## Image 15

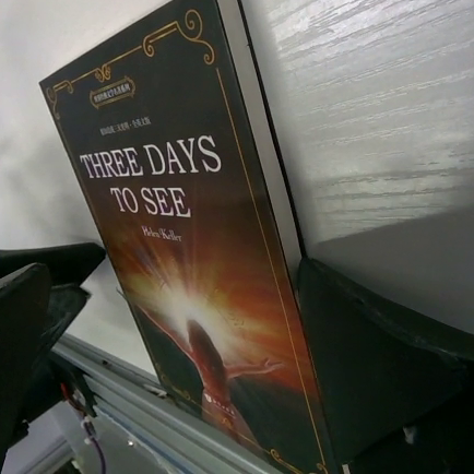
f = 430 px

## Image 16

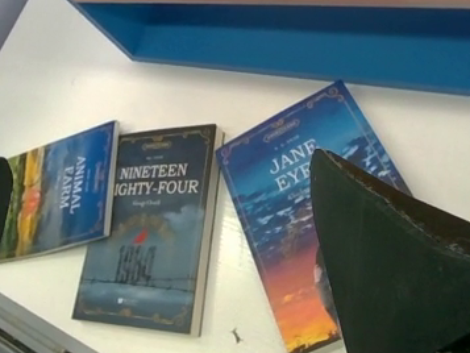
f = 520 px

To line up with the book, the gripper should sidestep left.
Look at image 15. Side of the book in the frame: left.
